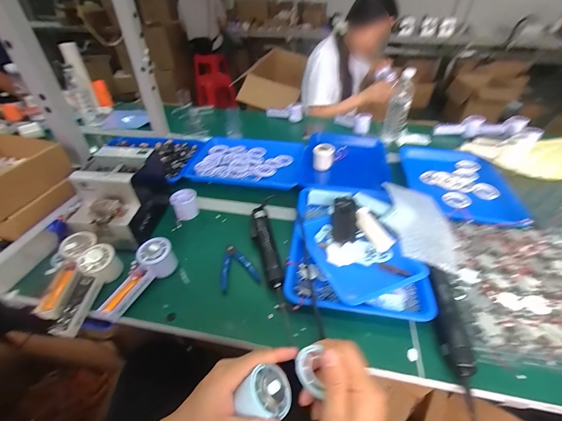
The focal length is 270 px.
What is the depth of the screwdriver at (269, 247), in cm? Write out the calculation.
Edge pixels: (254, 208), (277, 288)
Actual size across the line of sight ~ 17.2 cm
Size in the image = sqrt((277 - 254)**2 + (288 - 208)**2) = 83 px
Depth = focal length * actual size / size in the image = 270 * 17.2 / 83 = 56.0 cm
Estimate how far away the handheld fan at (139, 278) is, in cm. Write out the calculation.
Edge pixels: (89, 316), (171, 245)
Actual size across the line of sight ~ 20.1 cm
Size in the image = sqrt((171 - 89)**2 + (316 - 245)**2) = 108 px
Depth = focal length * actual size / size in the image = 270 * 20.1 / 108 = 50.2 cm
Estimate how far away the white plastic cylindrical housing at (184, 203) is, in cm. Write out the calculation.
Edge pixels: (184, 188), (184, 221)
Actual size across the line of sight ~ 8.0 cm
Size in the image = 221 - 188 = 33 px
Depth = focal length * actual size / size in the image = 270 * 8.0 / 33 = 65.5 cm
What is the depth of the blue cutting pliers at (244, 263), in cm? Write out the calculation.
Edge pixels: (227, 247), (227, 292)
Actual size across the line of sight ~ 9.2 cm
Size in the image = 292 - 247 = 45 px
Depth = focal length * actual size / size in the image = 270 * 9.2 / 45 = 55.2 cm
